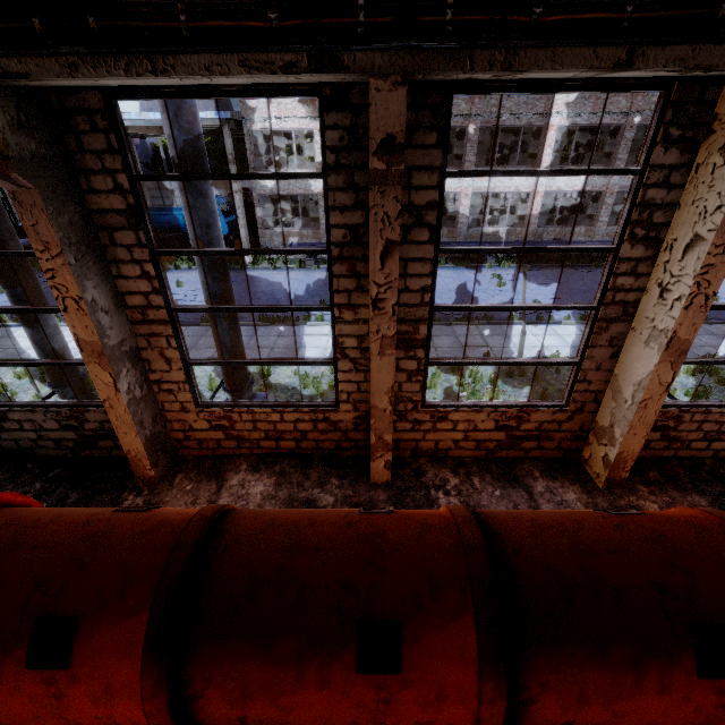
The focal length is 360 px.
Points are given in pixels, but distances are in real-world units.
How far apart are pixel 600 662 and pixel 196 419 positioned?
7.08m

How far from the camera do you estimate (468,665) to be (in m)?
3.23

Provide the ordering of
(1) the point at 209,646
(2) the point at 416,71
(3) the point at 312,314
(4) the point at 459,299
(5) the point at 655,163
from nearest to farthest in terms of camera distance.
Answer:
(1) the point at 209,646 → (2) the point at 416,71 → (5) the point at 655,163 → (3) the point at 312,314 → (4) the point at 459,299

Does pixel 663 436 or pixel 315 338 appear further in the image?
pixel 315 338

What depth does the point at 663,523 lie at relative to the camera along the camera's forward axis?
407 centimetres

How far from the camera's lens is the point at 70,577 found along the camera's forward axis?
11.8ft

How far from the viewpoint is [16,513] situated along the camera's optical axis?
14.3ft

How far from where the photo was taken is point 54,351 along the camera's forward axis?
26.0 ft

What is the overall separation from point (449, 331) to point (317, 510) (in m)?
11.2

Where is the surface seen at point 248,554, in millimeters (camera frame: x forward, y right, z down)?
(3736, -1173, 1979)

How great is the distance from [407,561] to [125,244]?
604 cm

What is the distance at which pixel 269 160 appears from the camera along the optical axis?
84.6 feet

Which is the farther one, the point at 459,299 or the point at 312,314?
the point at 459,299

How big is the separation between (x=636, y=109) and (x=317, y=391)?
2467cm

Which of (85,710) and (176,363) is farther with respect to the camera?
(176,363)

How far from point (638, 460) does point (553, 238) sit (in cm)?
2063

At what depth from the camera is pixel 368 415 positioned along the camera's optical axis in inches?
287

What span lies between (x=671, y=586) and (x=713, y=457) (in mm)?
6175

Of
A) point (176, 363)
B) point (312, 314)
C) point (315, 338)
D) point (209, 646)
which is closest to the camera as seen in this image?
point (209, 646)

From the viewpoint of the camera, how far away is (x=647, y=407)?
6109mm

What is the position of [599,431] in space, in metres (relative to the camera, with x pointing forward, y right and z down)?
(7.11, 4.65, 1.34)

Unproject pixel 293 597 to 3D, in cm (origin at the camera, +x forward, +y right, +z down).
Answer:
(345, -65, 224)

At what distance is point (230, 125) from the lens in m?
20.6
